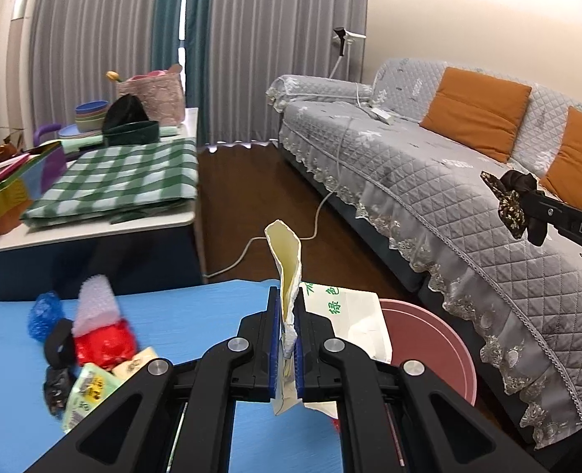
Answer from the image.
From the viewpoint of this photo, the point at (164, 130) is 57.7 cm away.
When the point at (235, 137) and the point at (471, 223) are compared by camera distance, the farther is the point at (235, 137).
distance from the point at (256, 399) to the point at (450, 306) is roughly 58.6 cm
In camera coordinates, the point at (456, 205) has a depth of 48.3 cm.
